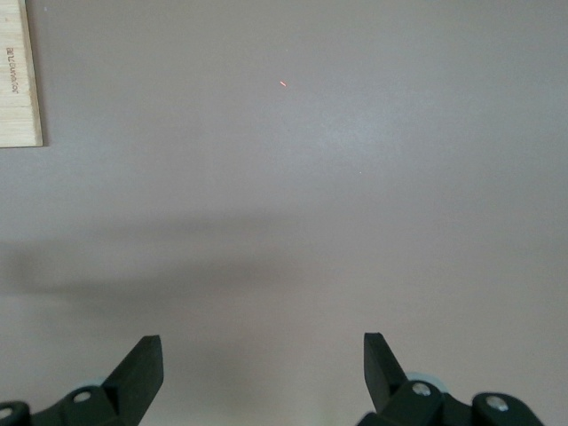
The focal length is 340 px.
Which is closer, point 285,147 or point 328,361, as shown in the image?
point 285,147

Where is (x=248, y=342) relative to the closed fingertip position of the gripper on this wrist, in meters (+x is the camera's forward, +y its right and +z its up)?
(0.462, -0.059, -0.173)

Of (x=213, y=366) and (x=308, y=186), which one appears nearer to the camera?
(x=308, y=186)

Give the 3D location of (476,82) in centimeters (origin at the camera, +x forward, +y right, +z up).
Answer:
(55.5, 31.0, 21.6)

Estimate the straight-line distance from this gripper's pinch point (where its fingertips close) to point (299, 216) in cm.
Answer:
43.2

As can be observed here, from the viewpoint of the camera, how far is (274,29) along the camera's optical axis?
550mm

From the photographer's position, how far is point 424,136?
22.38 inches

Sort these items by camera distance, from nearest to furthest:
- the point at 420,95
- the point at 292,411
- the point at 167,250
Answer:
1. the point at 420,95
2. the point at 167,250
3. the point at 292,411

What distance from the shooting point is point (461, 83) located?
556 millimetres

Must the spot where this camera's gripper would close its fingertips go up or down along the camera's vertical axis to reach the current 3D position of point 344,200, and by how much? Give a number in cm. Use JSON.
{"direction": "up", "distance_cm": 8.4}

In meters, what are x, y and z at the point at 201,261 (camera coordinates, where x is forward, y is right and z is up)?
(0.606, -0.149, -0.083)

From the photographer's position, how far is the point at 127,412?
11.9 cm

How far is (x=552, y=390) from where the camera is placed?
0.628 m

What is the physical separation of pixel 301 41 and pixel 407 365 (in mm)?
596

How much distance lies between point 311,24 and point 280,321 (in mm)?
506

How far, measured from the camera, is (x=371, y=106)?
564 millimetres

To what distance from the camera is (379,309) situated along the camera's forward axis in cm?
61.2

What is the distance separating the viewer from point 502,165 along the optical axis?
573 mm

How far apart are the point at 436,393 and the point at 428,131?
1.766 ft

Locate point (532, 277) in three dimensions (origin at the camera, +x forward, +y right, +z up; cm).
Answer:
(59.9, 43.3, -11.1)

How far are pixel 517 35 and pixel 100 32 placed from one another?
0.673 m

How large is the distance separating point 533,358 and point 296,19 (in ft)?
2.382

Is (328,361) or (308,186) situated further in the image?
(328,361)

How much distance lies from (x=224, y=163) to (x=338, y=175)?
0.193 m

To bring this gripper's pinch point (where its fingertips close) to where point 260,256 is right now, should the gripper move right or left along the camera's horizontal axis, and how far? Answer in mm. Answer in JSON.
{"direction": "left", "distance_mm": 34}

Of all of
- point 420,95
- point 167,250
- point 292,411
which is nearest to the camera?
point 420,95

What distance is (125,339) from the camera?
629 mm
